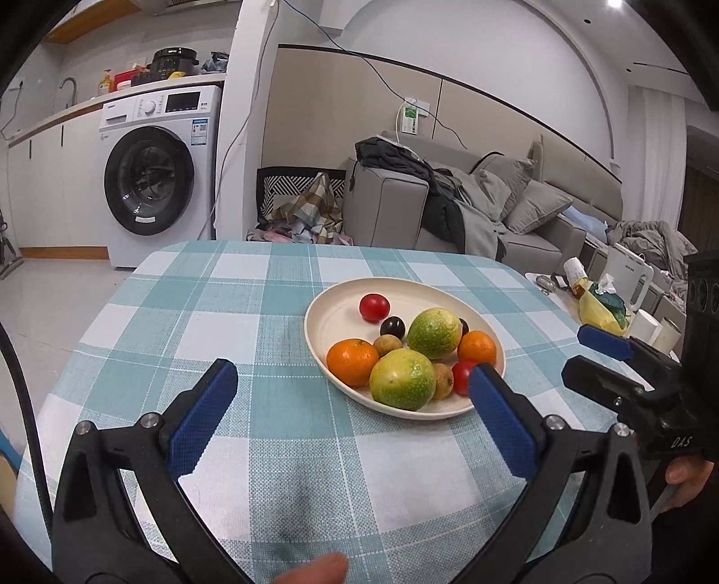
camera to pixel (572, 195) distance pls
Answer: 163.2 centimeters
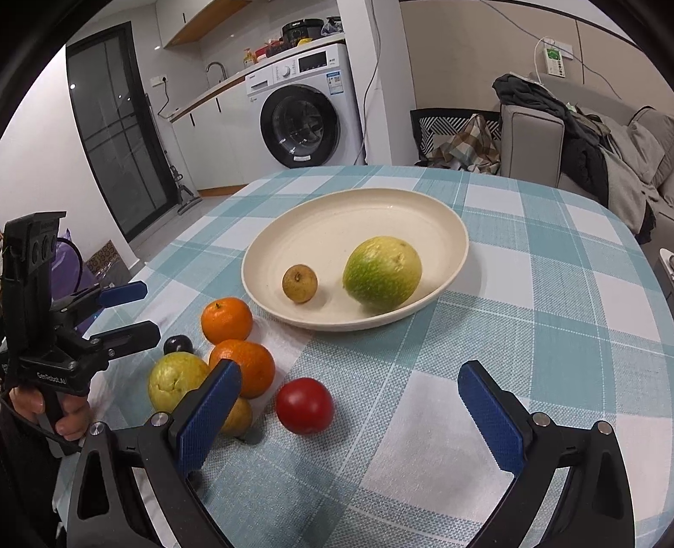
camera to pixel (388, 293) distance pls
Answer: 15.0 centimeters
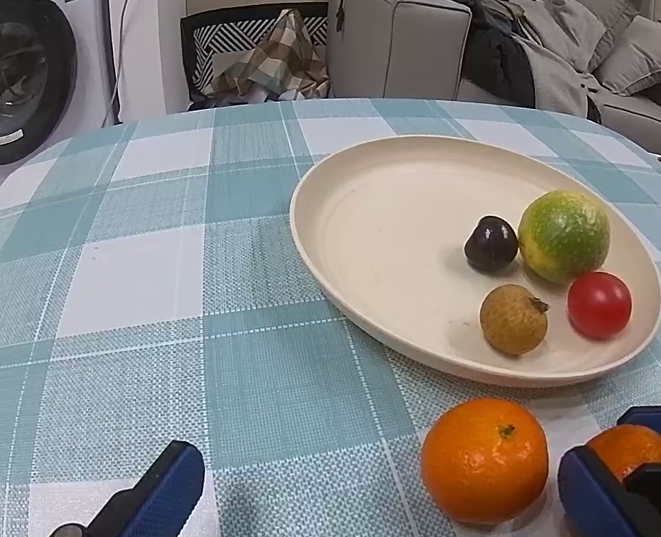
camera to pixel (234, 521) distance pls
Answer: 11.7 centimeters
